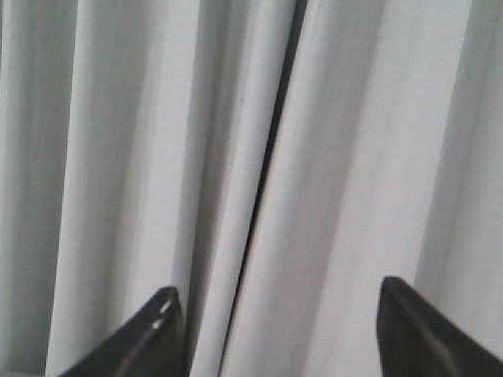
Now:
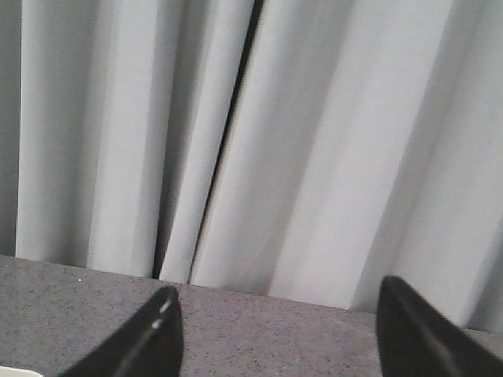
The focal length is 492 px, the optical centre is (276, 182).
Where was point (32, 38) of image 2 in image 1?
[72, 168]
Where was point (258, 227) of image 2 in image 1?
[282, 334]
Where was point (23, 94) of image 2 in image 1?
[62, 218]
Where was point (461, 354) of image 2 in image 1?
on the gripper
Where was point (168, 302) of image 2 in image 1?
on the gripper
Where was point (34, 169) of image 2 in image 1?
[68, 288]
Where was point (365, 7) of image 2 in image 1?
[367, 122]
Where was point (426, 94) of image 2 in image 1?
[432, 195]
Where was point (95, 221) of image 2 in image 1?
hidden
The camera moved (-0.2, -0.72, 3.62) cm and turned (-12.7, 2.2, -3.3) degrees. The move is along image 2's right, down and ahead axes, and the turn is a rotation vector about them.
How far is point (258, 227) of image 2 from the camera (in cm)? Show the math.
Match in image 1: (282, 334)
Lens distortion: small
Corrected for the turn = (282, 334) rotated by (12.7, -2.2, 3.3) degrees = (258, 220)
Disparity in y = 220 - 227 = -7 px, too small to triangulate
Estimated depth ≈ 68.9 cm
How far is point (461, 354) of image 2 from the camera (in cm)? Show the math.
Match in image 1: it moves with the camera, so can't triangulate
Estimated depth ≈ 7.9 cm
